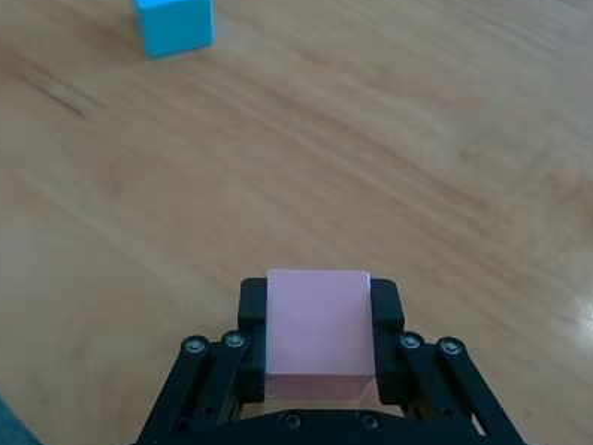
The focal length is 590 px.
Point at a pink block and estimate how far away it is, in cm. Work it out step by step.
Pixel: (320, 345)
Edges: (320, 271), (320, 397)
Size in the image = 397 - 271 = 126 px
Actual size: about 3.5 cm
Distance = focal length * actual size / size in the image = 590 * 3.5 / 126 = 16.4 cm
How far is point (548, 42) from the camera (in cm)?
27.6
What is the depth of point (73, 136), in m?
0.23
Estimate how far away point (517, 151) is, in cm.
23.9
